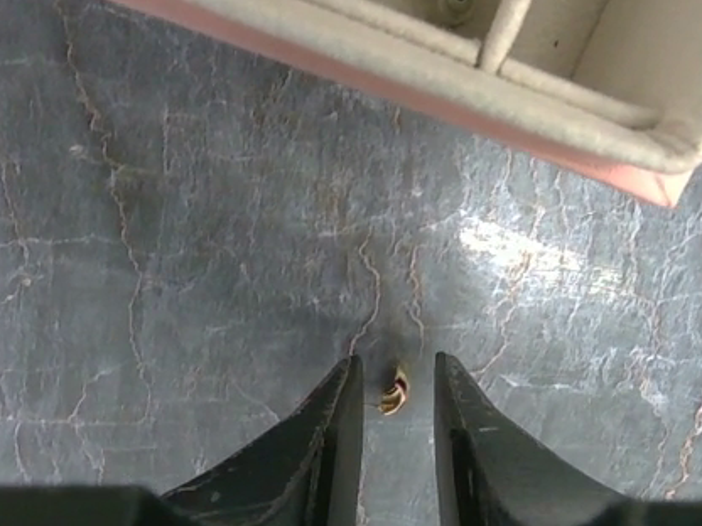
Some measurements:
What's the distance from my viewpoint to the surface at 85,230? Depth: 0.148 meters.
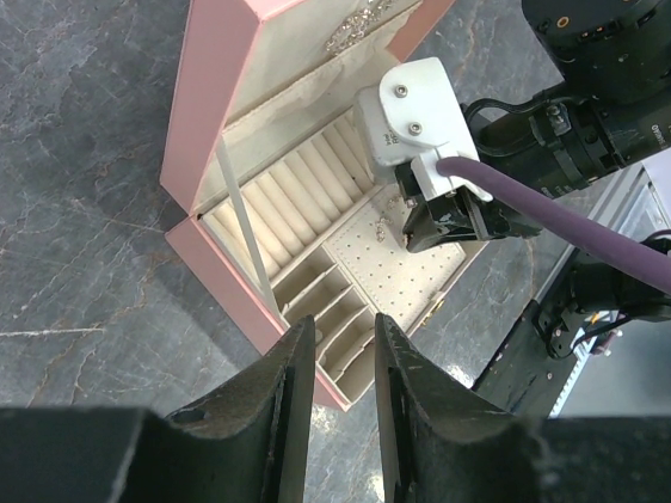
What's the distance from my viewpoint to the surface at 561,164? Depth: 0.240 meters.
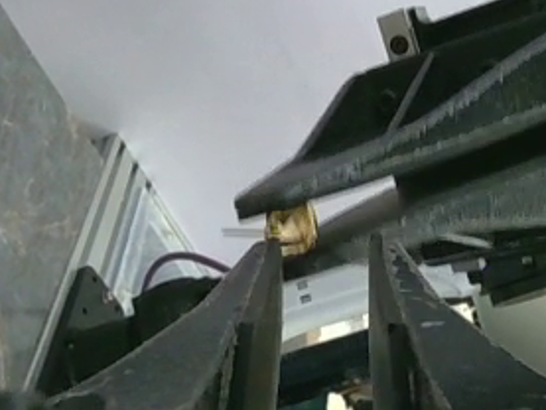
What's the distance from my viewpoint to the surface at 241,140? Depth: 0.885 meters.
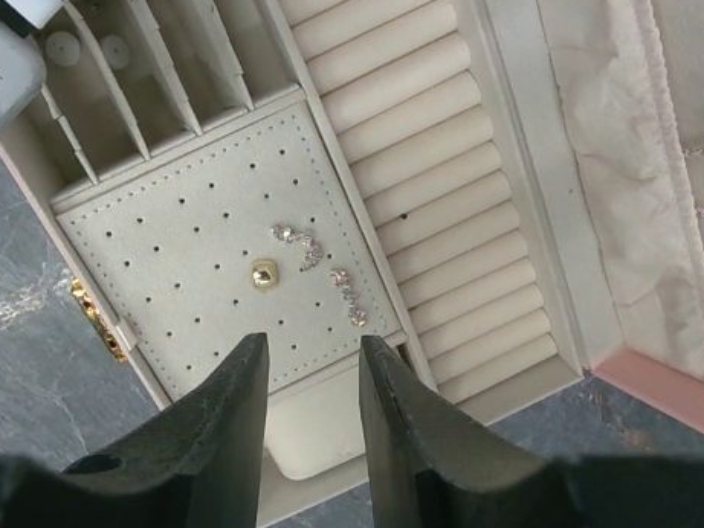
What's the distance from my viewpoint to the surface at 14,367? Depth: 0.297 meters.
